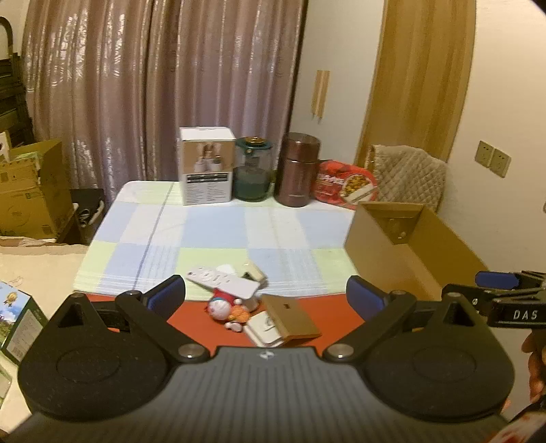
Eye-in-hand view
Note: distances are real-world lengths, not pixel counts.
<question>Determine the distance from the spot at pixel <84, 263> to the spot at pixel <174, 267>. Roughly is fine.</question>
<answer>Approximately 0.20 meters</answer>
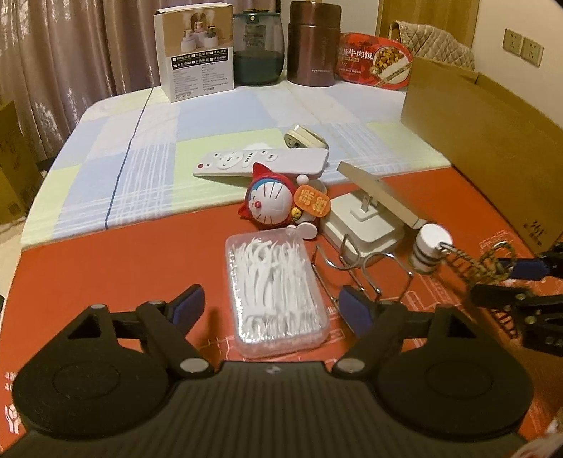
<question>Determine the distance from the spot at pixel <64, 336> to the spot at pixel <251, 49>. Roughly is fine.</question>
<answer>Approximately 0.54 meters</answer>
